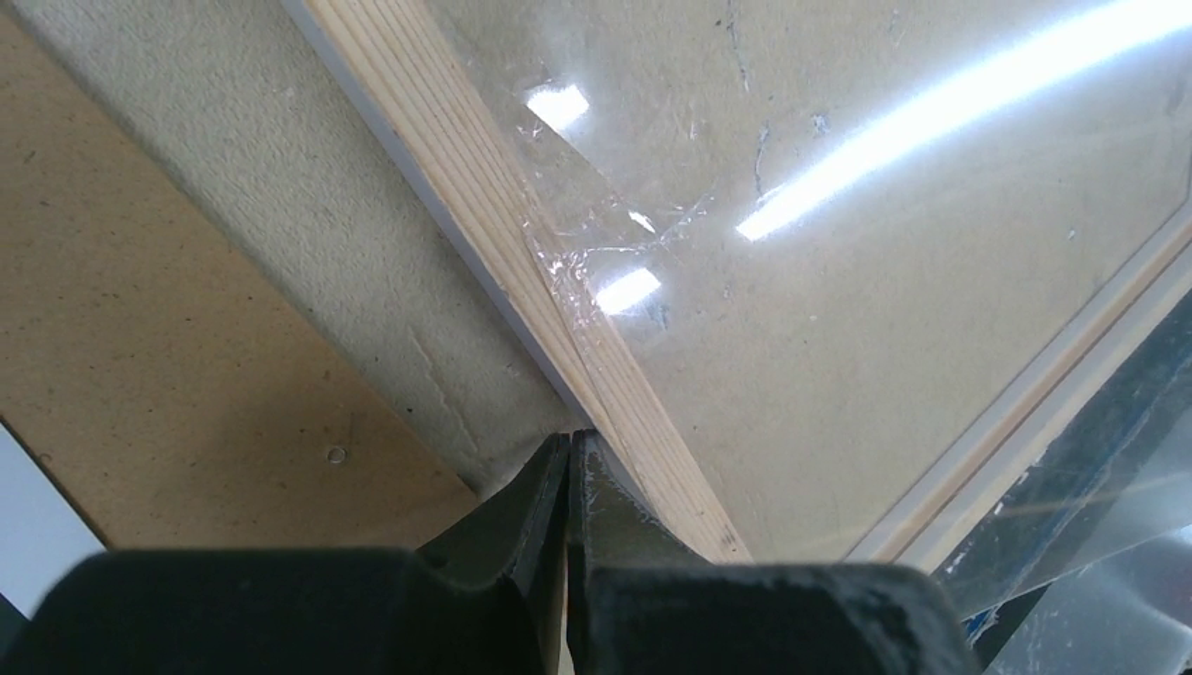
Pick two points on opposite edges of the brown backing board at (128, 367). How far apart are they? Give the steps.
Actual span ~ 4.7 cm
Edges: (36, 457), (242, 257)
Span in pixels = sqrt((242 - 36)**2 + (457 - 257)**2) = 287 px
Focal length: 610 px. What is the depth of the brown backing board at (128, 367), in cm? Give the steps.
Depth = focal length * actual span / span in pixels = 610 * 4.7 / 287 = 10.0 cm
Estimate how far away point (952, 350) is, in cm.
23.9
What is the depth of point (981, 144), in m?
0.206
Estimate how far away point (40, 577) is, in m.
0.105
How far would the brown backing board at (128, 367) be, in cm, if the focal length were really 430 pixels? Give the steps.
Depth = focal length * actual span / span in pixels = 430 * 4.7 / 287 = 7.0 cm
